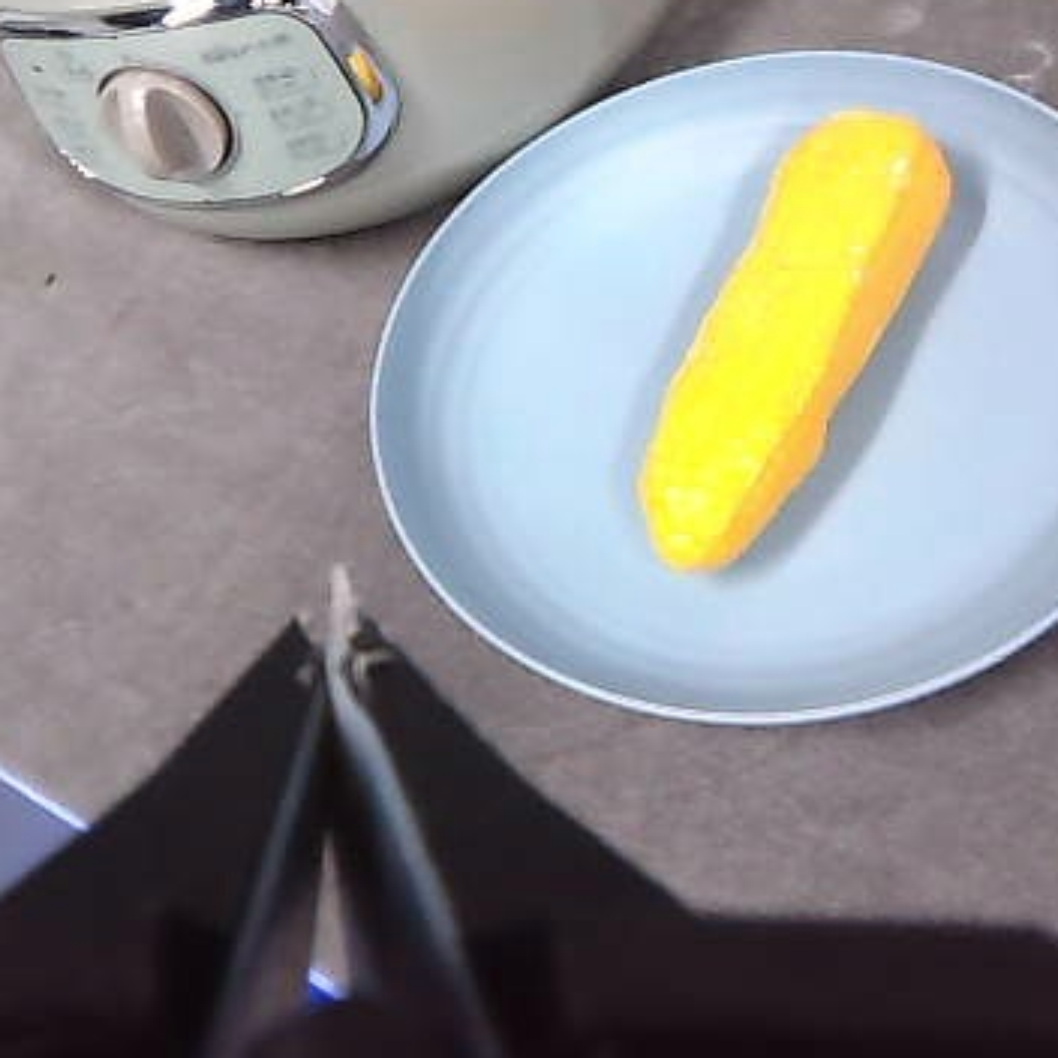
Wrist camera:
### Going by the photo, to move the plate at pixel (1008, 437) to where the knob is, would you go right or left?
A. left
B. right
A

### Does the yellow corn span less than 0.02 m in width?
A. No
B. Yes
A

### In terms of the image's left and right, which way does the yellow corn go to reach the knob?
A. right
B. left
B

